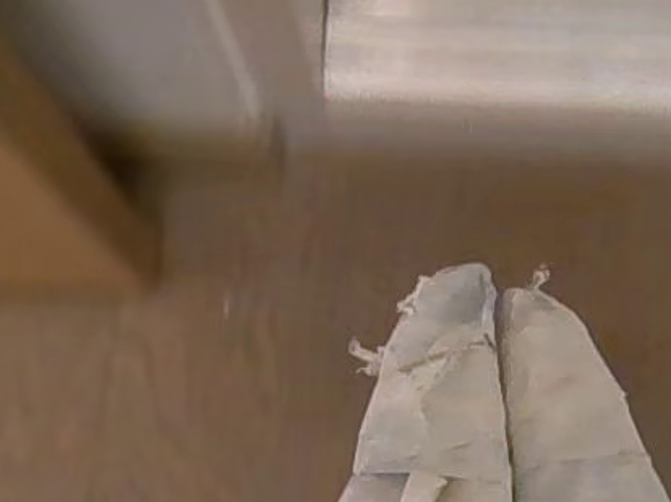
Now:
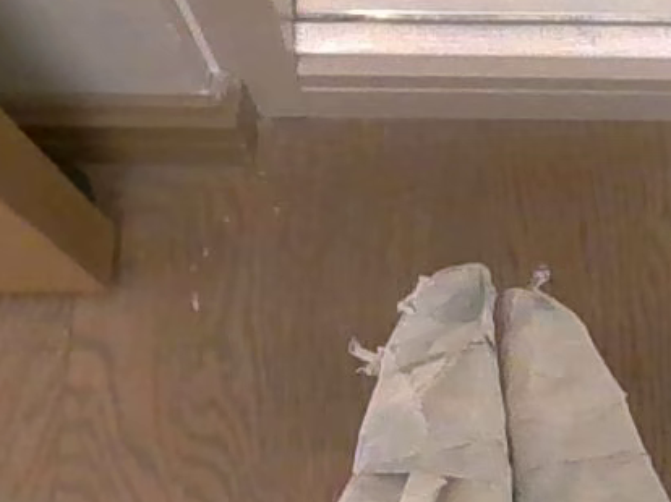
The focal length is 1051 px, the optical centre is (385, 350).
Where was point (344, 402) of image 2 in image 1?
[350, 403]
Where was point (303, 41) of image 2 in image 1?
[331, 70]
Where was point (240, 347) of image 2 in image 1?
[266, 347]
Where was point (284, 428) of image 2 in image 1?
[302, 420]
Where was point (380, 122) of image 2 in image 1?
[395, 152]
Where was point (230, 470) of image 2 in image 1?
[254, 455]
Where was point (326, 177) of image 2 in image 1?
[346, 199]
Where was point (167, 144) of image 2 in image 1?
[207, 166]
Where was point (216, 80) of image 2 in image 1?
[254, 111]
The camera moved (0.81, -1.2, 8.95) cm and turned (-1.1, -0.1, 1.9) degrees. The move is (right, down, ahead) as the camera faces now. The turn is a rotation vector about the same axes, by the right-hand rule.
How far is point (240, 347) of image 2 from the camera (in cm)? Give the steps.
Match in image 1: (266, 347)
Lens distortion: small
Without the rotation = (266, 347) rotated by (1.1, 0.1, -1.9) degrees = (267, 331)
Disparity in x = 267 - 240 = 27 px
Pixels from centre = 267 - 385 = -118 px
Depth = (focal length * move right - pixels from centre * move ahead) / disparity = (1051 * 0.81 - (-118) * 8.95) / 27 = (851.31 - (-1056.1)) / 27 = 1907.41 / 27 = 70.6 cm
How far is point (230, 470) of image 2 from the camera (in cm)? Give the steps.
Match in image 1: (254, 455)
Lens distortion: small
Without the rotation = (254, 455) rotated by (1.1, 0.1, -1.9) degrees = (259, 439)
Disparity in y = 439 - 470 = -31 px
Pixels from centre = 439 - 350 = 89 px
Depth = (focal length * move down - pixels from centre * move ahead) / disparity = (1051 * (-1.2) - 89 * 8.95) / (-31) = (-1261.2 - 796.55) / (-31) = -2057.75 / (-31) = 66.4 cm
